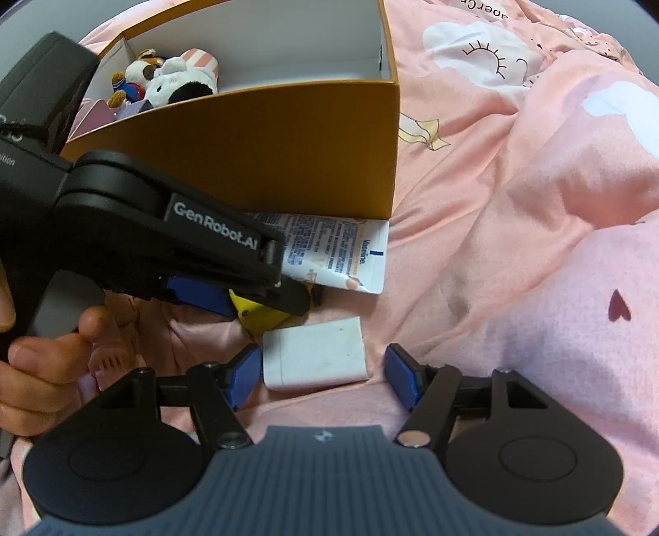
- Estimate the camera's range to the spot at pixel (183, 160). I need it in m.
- Seen from the camera, the spot at pixel (183, 160) lies at a depth of 0.154 m.
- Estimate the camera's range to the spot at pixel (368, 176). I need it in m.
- Seen from the camera, the spot at pixel (368, 176) lies at a depth of 0.157 m.
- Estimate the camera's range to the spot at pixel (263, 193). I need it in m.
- Seen from the camera, the spot at pixel (263, 193) lies at a depth of 0.183 m.
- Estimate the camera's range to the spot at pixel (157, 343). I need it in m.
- Seen from the camera, the spot at pixel (157, 343) lies at a depth of 0.193 m.
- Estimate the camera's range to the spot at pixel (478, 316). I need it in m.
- Seen from the camera, the spot at pixel (478, 316) lies at a depth of 0.130 m.
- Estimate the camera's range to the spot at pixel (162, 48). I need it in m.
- Seen from the camera, the spot at pixel (162, 48) lies at a depth of 0.251 m.
